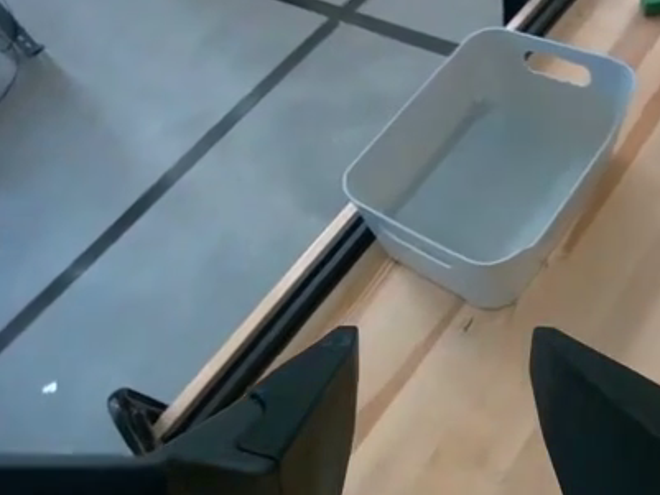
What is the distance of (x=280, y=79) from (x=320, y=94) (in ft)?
0.682

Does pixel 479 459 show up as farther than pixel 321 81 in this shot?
No

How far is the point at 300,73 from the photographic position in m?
2.058

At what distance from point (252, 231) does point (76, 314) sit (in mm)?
596

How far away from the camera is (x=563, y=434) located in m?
0.085

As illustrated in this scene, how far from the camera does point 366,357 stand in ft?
1.249

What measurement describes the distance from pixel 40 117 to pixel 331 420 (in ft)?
8.815

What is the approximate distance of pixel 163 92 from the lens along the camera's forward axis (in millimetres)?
2248

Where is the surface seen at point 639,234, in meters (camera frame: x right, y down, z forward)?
(0.226, -0.010, 0.362)

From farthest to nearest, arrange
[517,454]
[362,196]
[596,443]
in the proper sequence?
[362,196]
[517,454]
[596,443]

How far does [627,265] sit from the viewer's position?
35.2cm

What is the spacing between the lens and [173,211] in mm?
1860

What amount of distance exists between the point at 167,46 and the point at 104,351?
1420 mm

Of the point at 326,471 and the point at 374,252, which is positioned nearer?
the point at 326,471

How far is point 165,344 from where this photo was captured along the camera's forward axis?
1573mm

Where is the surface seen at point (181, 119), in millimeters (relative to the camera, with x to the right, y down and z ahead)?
(-550, -484, 2120)

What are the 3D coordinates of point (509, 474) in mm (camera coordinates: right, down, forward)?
(109, 138, 308)

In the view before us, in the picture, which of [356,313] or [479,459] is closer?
[479,459]

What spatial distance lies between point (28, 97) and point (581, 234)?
8.814 feet

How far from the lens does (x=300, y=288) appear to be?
417 millimetres

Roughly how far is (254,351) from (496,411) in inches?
7.05

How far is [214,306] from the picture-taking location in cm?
158.9

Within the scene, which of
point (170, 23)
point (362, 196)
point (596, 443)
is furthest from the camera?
point (170, 23)
